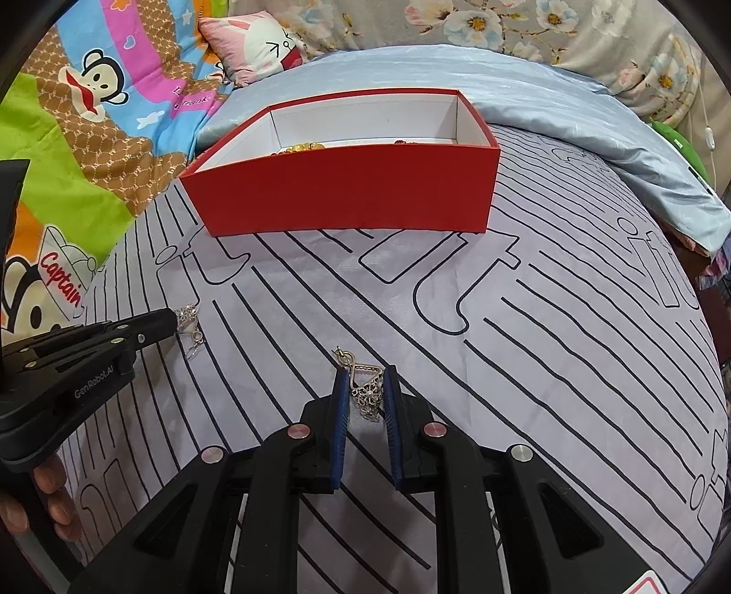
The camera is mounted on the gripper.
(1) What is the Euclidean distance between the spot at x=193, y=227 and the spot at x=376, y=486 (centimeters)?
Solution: approx. 27.3 centimeters
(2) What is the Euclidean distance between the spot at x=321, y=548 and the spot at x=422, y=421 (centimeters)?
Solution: approx. 8.3 centimeters
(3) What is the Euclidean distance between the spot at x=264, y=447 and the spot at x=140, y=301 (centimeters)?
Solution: approx. 21.6 centimeters
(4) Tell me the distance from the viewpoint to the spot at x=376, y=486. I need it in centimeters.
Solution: approx. 10.8 centimeters
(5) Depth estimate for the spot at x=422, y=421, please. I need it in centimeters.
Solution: approx. 7.9 centimeters
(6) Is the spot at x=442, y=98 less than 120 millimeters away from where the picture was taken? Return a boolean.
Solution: false
